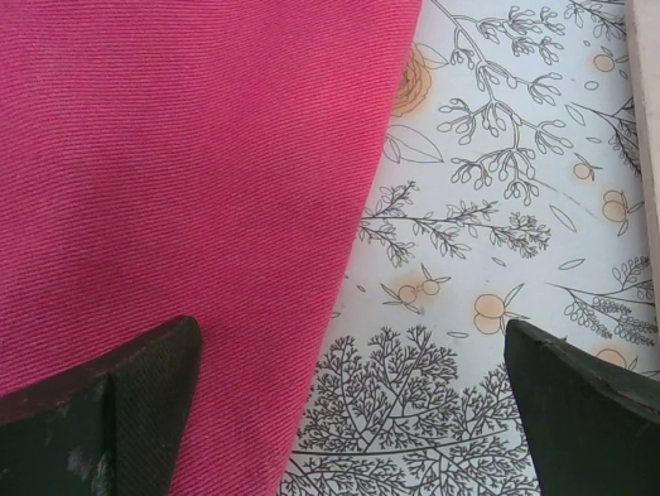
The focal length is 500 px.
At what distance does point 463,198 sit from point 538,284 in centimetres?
4.3

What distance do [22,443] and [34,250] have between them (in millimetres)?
78

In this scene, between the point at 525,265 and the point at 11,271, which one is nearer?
the point at 11,271

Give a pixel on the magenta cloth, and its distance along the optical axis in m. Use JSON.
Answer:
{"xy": [138, 152], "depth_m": 0.154}

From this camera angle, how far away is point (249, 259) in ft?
0.53

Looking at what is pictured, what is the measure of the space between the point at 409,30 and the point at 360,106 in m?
0.04

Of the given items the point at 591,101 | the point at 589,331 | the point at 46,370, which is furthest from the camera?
the point at 591,101

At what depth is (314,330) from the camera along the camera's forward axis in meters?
0.16

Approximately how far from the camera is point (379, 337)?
0.17 meters

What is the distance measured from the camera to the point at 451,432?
0.543 feet

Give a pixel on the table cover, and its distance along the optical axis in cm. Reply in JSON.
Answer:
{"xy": [489, 229], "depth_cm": 18.8}

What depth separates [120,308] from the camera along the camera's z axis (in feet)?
0.47

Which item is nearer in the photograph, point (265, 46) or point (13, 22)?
point (13, 22)

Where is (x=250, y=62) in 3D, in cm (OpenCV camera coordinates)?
(-2.8, -6.5, 17.5)

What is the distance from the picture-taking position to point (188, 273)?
15.3cm

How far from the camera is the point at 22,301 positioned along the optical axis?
130 millimetres

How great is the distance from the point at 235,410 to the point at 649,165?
174 millimetres

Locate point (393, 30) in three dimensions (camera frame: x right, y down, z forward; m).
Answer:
(0.024, -0.082, 0.190)

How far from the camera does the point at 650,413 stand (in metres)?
0.07
